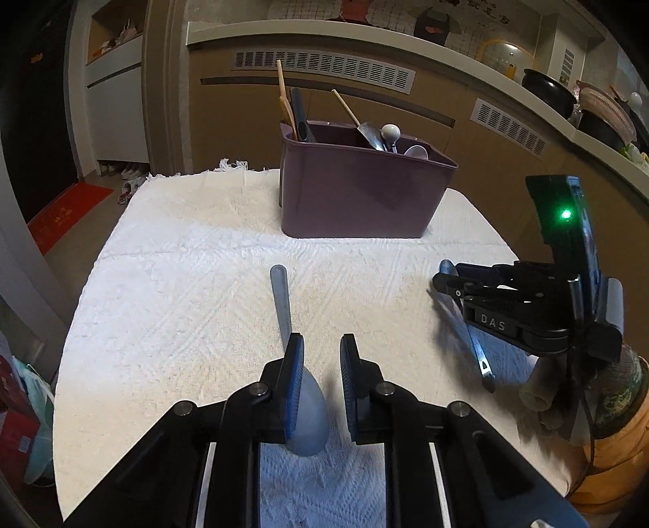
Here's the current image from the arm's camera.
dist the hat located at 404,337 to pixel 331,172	No hat visible
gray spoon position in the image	284,309
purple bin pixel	357,195
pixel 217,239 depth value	240mm
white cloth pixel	195,260
